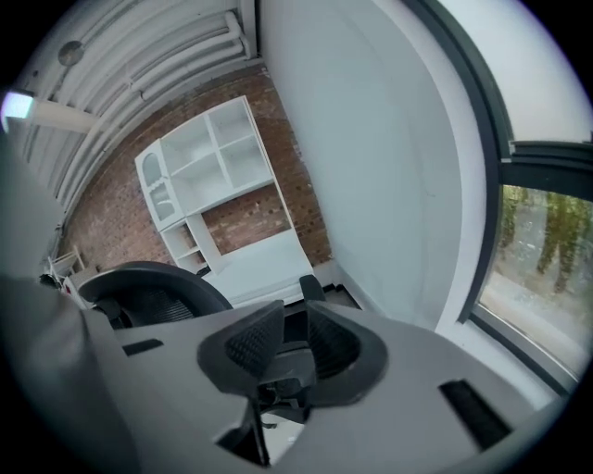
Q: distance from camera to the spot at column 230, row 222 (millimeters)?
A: 1186 mm
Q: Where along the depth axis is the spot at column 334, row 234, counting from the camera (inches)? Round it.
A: 45 in
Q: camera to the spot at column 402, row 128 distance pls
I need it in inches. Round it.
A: 10 in
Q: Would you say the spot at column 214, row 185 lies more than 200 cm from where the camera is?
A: Nope
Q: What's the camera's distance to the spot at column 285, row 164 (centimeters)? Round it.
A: 113 cm
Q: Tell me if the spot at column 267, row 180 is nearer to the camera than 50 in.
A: Yep
